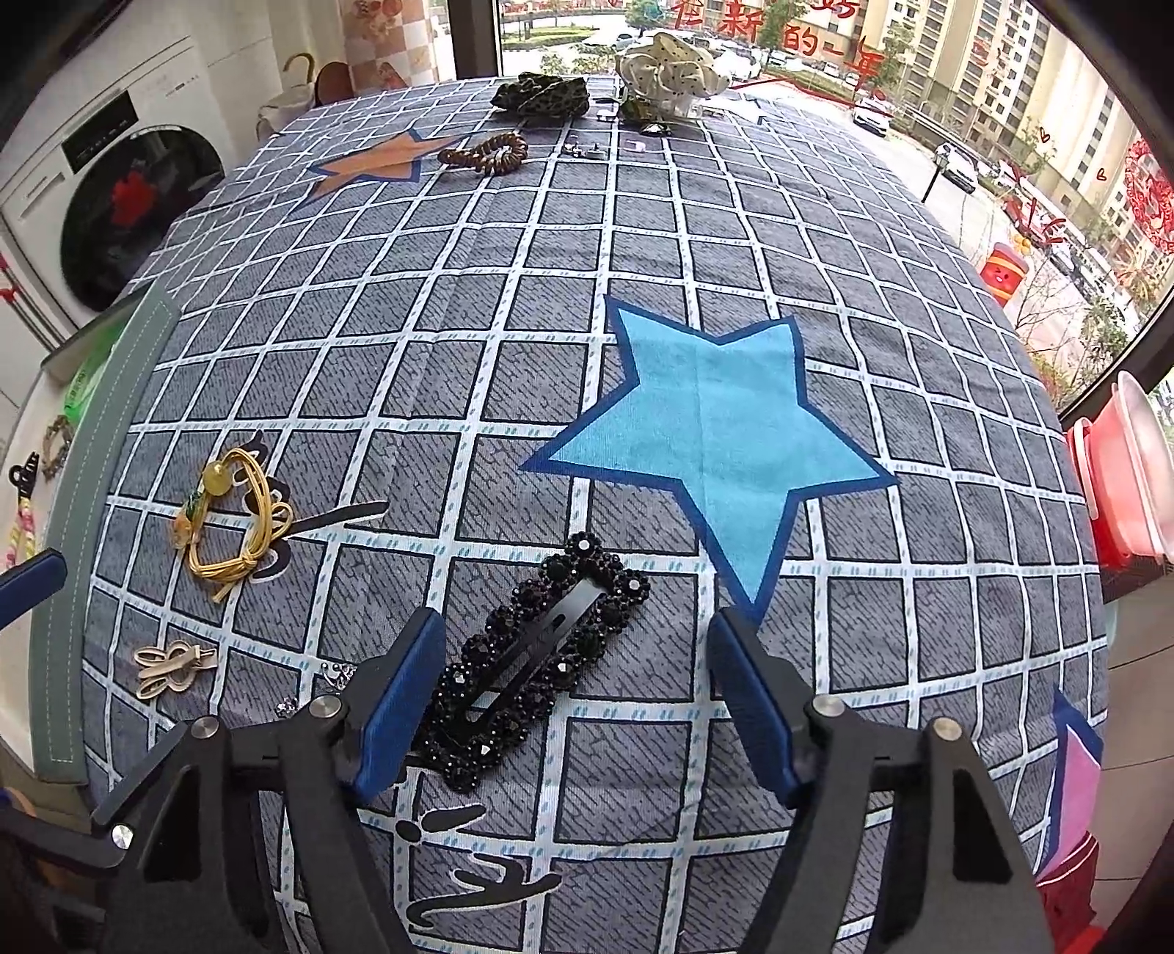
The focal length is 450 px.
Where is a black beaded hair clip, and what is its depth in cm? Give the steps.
Location: (538, 661)
Edges: (485, 624), (558, 691)
Size in the image = sqrt((558 - 485)^2 + (691 - 624)^2) = 99 px
Physical size ≈ 2.7 cm
Distance from the camera = focal length * physical size / size in the image = 450 * 2.7 / 99 = 12.3 cm
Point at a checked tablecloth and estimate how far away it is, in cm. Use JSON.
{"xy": [661, 221], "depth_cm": 20.6}
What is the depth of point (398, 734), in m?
0.078
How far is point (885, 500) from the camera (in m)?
0.140
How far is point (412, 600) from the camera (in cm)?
12.5
